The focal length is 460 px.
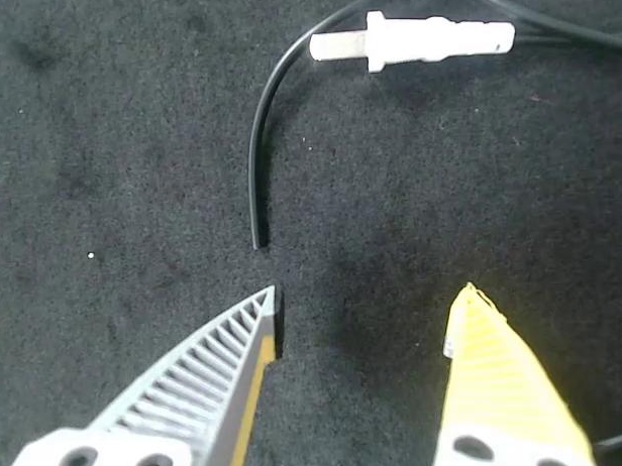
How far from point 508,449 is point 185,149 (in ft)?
0.426

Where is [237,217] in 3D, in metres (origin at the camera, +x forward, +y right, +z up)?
(0.152, -0.024, 0.005)

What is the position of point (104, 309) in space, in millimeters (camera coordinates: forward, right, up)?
(163, -74, -27)

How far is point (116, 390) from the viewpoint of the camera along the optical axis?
0.524ft

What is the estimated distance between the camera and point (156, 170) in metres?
0.161

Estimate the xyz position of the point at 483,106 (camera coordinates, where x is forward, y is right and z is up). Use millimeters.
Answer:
(134, 50, 37)

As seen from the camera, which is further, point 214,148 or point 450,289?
point 214,148

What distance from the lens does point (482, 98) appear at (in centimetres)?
13.4

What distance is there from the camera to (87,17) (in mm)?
175

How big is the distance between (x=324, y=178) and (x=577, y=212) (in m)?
0.071

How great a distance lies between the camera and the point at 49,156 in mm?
175

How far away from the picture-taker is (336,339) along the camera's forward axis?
140mm

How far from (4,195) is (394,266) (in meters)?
0.154

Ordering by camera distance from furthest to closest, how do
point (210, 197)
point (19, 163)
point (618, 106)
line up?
point (19, 163) → point (210, 197) → point (618, 106)

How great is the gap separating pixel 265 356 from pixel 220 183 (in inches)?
2.63

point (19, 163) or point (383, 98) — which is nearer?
point (383, 98)

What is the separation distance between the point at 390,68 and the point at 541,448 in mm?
110

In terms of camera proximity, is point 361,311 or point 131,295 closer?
point 361,311

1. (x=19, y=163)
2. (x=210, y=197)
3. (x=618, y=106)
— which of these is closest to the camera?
(x=618, y=106)

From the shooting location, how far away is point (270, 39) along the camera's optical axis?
0.503 ft

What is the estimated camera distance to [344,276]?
0.141 m

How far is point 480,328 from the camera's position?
10.8 centimetres

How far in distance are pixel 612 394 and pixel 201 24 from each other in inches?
6.63
